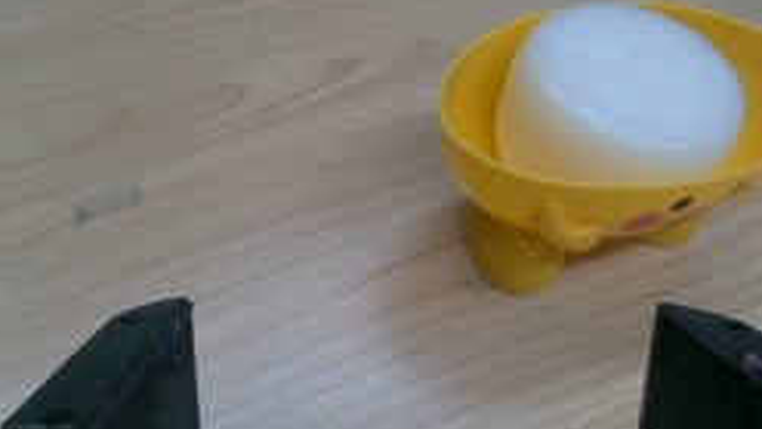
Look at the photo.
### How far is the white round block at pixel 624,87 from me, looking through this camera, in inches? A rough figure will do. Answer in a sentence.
The z-distance from the camera to the white round block at pixel 624,87 is 7 in.

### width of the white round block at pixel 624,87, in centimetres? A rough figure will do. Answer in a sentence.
Measured across, the white round block at pixel 624,87 comes to 6 cm.

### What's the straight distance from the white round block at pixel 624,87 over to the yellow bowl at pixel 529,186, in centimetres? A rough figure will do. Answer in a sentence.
As the crow flies, the white round block at pixel 624,87 to the yellow bowl at pixel 529,186 is 4 cm.

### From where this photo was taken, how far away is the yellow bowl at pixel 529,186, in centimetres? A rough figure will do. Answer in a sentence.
The range from the camera to the yellow bowl at pixel 529,186 is 17 cm.

